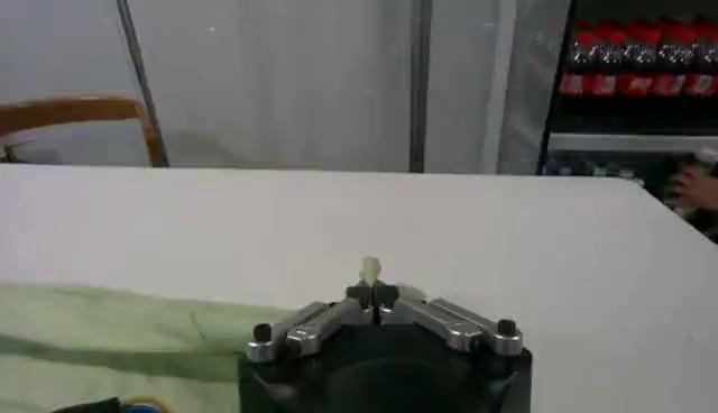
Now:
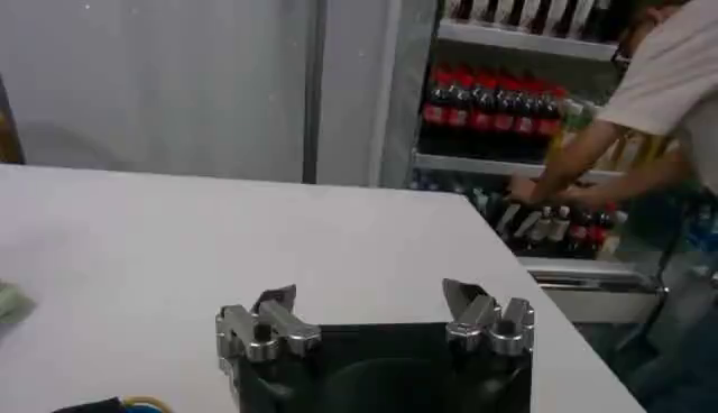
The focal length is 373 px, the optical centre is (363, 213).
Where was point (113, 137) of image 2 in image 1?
[235, 138]
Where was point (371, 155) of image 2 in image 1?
[486, 139]
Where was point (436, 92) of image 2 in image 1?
[575, 57]
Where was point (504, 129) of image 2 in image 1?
[671, 93]
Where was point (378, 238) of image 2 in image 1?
[529, 237]
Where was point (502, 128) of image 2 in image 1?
[667, 92]
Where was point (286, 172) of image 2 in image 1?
[392, 161]
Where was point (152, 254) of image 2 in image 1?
[274, 256]
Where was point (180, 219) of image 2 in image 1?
[300, 217]
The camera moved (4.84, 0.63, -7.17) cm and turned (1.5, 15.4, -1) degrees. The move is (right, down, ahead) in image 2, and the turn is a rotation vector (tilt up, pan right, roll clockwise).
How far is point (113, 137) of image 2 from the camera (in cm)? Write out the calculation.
Match in image 1: (235, 138)
Lens distortion: small
Corrected for the turn = (235, 138) rotated by (-1.5, -15.4, 1) degrees = (111, 135)
Shift in x = 111 − 113 = -2 px, too small to triangulate
Depth by eye ≈ 158.6 cm
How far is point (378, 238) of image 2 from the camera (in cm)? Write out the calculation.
Match in image 1: (529, 237)
Lens distortion: small
Corrected for the turn = (529, 237) rotated by (-1.5, -15.4, 1) degrees = (419, 247)
Shift in x = 419 − 378 = 41 px
Pixels from centre = 419 − 363 = 56 px
Depth = (focal length × move right − pixels from centre × move ahead) ÷ shift = (373 × 4.84 − 56 × (-7.17)) ÷ 41 = (1805.32 − (-401.52)) ÷ 41 = 2206.84 ÷ 41 = 53.8 cm
